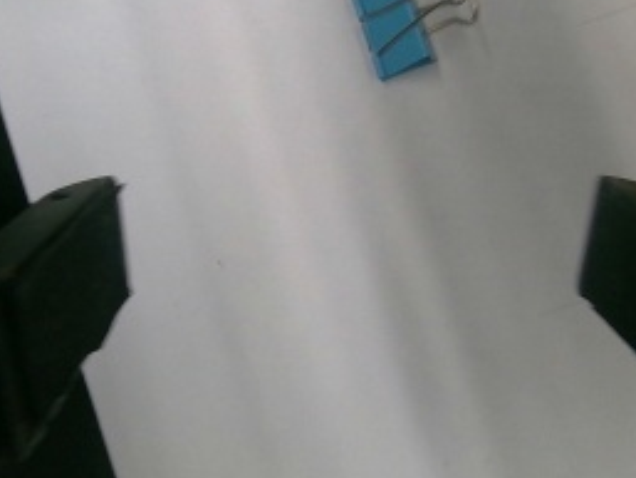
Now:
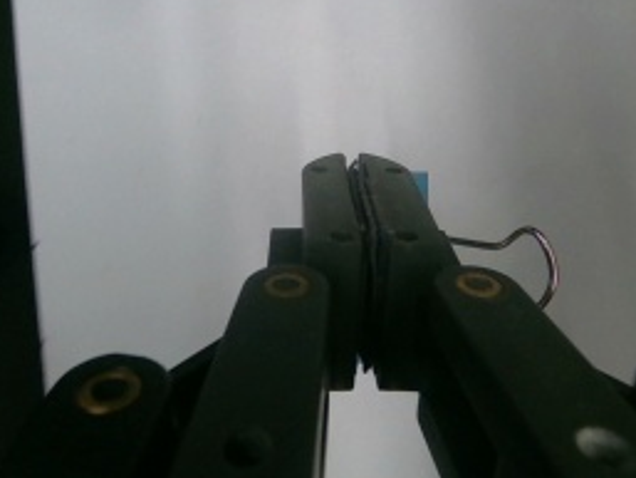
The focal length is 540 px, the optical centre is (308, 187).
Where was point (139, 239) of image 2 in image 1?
[116, 175]
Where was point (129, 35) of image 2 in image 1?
[76, 20]
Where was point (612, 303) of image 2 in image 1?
[475, 149]
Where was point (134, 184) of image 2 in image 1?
[103, 134]
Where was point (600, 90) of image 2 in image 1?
out of view
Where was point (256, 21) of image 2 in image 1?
out of view
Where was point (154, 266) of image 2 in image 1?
[132, 194]
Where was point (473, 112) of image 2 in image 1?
[351, 30]
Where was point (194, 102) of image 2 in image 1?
[138, 62]
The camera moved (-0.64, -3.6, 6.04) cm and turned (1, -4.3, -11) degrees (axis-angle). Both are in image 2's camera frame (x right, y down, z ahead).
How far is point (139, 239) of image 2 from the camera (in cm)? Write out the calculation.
Same point in image 1: (116, 175)
Lens distortion: small
Corrected for the turn = (116, 175) rotated by (-1, 4.3, 11) degrees = (165, 153)
Shift in y = 153 - 239 = -86 px
Pixels from centre = 153 - 187 = -34 px
Depth = (focal length × move down - pixels from centre × move ahead) / shift = (540 × (-3.6) - (-34) × 6.04) / (-86) = (-1944 - (-205.36)) / (-86) = -1738.64 / (-86) = 20.2 cm
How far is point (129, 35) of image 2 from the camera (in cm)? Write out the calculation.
Same point in image 1: (76, 20)
Lens distortion: small
Corrected for the turn = (76, 20) rotated by (-1, 4.3, 11) degrees = (157, -2)
Shift in y = -2 - 35 = -37 px
Pixels from centre = -2 - 187 = -189 px
Depth = (focal length × move down - pixels from centre × move ahead) / shift = (540 × (-3.6) - (-189) × 6.04) / (-37) = (-1944 - (-1141.56)) / (-37) = -802.44 / (-37) = 21.7 cm
